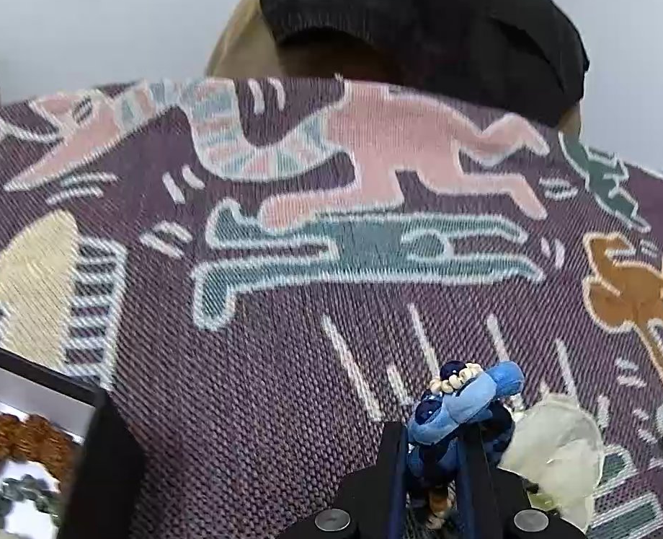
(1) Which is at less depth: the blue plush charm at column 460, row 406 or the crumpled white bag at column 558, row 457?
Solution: the blue plush charm
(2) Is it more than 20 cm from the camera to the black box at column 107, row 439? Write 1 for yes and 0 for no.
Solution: 0
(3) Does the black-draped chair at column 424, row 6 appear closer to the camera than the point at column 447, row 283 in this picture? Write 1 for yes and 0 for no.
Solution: 0
